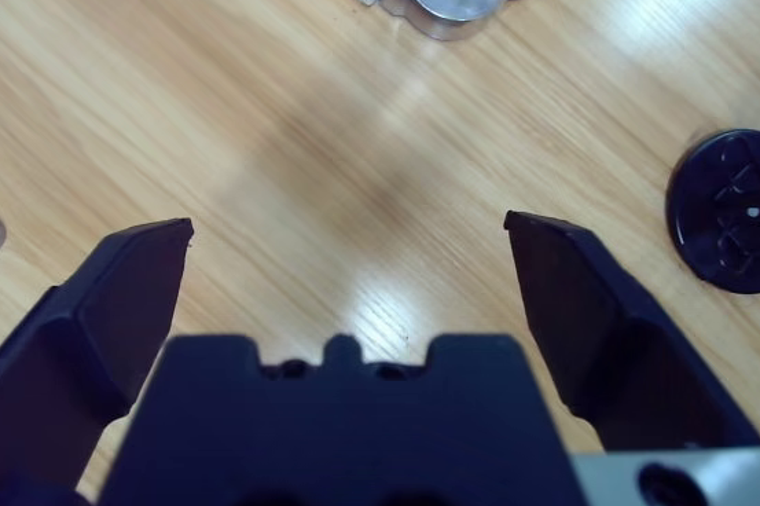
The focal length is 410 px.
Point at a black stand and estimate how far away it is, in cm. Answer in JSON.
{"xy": [734, 211], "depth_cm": 26.6}
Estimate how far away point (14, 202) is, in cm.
27.0
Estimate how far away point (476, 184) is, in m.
0.275
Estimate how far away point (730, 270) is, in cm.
26.6
